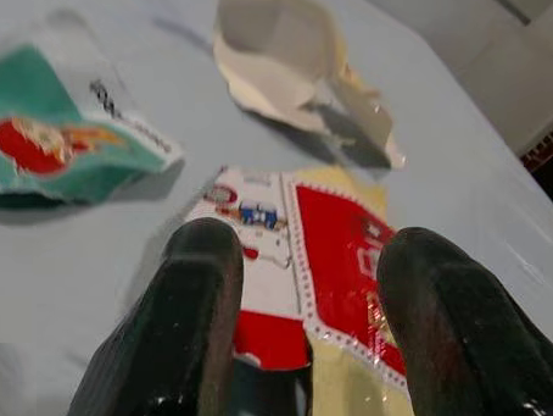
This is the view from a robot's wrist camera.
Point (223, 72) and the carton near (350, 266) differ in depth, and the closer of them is the carton near (350, 266).
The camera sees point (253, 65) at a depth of 29.1 centimetres.
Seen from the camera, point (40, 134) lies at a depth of 14.4 centimetres.
